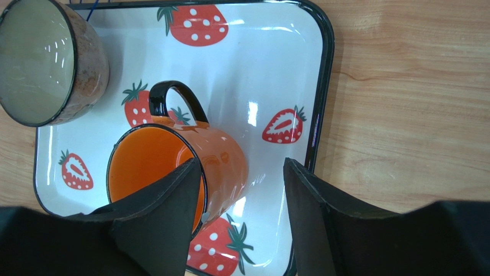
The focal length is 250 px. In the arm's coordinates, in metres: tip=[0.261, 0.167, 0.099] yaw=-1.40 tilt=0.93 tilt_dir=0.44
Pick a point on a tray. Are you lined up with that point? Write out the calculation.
Tray: at (254, 72)
Going straight down, the gripper lands at: (273, 155)
Error right in the picture ≈ -0.016 m
Error up in the picture ≈ 0.077 m
Picture right, in the arm's axes = (cos(yaw), sin(yaw)) = (cos(-1.40), sin(-1.40)) = (0.170, -0.985)
Picture up, in the arm's axes = (-sin(yaw), cos(yaw)) = (0.985, 0.170)
Move = error right × picture right + error up × picture up = -0.016 × (0.170, -0.985) + 0.077 × (0.985, 0.170) = (0.073, 0.029) m
Goal = tip + move = (0.261, 0.167) + (0.073, 0.029) = (0.334, 0.196) m
Distance to move = √(0.073² + 0.029²) = 0.079 m
Lined up (within 0.02 m)? 0.079 ≥ 0.02, so no
